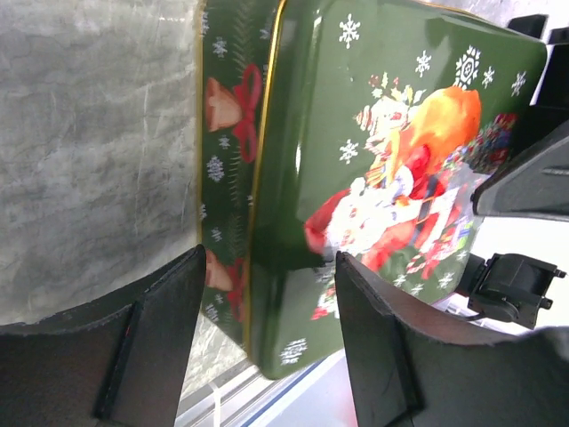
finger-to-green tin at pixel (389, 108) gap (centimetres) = 7.8
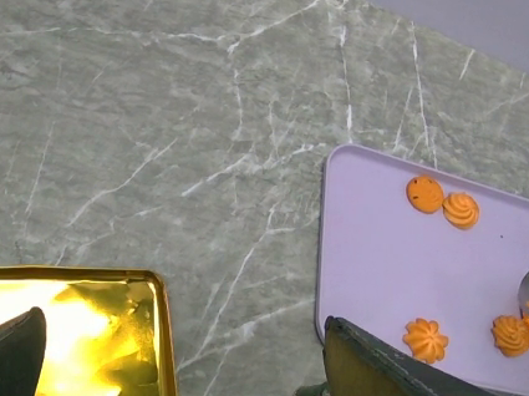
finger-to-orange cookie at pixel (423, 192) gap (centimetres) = 43.9
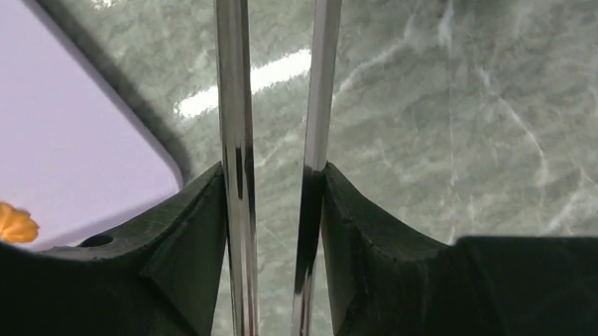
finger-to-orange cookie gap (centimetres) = 27.7
